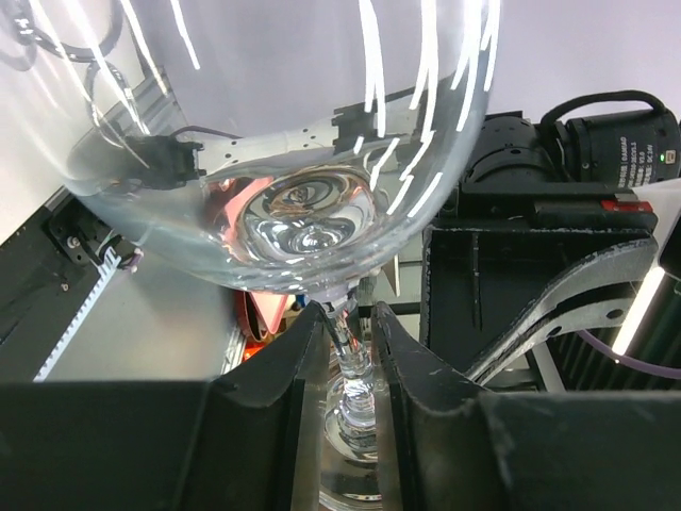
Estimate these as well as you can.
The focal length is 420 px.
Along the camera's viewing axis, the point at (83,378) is 0.482 metres out.
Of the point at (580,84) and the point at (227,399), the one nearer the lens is the point at (227,399).
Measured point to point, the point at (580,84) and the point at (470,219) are 0.654 metres apart.
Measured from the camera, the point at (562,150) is 0.259 metres away.
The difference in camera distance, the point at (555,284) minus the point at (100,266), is -0.356 metres.
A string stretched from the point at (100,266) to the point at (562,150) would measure 0.530 metres.
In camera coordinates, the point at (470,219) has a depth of 0.199 metres.
